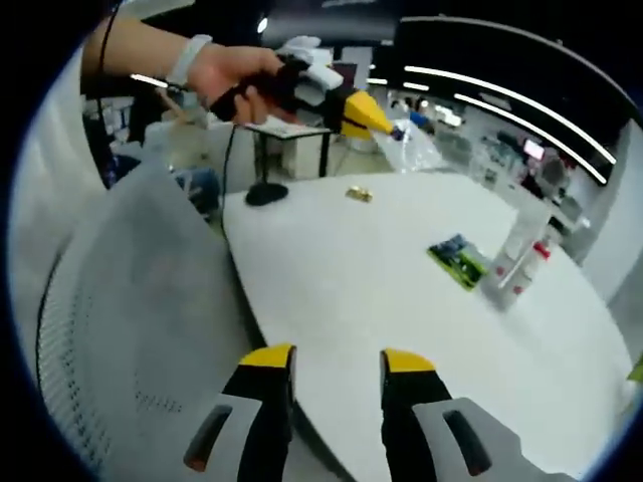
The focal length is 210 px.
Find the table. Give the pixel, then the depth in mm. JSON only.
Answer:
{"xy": [352, 281], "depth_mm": 299}

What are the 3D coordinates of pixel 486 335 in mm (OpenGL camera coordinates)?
(228, -127, -242)

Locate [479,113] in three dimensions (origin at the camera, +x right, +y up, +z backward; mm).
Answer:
(3652, 3466, -3593)

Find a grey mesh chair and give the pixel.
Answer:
[131, 301]

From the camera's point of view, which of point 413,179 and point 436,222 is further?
point 413,179

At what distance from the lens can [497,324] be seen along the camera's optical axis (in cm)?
25.7

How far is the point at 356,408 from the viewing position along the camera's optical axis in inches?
6.62

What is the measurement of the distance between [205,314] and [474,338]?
0.351m

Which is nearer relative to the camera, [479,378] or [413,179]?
[479,378]

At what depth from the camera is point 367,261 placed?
13.17 inches

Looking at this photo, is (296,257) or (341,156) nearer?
(296,257)

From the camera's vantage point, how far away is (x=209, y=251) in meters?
0.266

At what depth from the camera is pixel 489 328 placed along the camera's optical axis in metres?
0.252

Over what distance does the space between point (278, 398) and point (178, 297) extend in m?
0.175

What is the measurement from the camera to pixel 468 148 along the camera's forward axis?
141.8 cm

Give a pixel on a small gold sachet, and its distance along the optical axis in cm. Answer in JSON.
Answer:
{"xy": [359, 192], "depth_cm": 51.6}

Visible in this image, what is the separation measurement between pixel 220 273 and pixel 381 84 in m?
5.571

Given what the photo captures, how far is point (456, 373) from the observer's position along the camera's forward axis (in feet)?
0.655

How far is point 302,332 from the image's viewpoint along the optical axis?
0.229 meters

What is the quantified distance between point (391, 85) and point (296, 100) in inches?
218.44
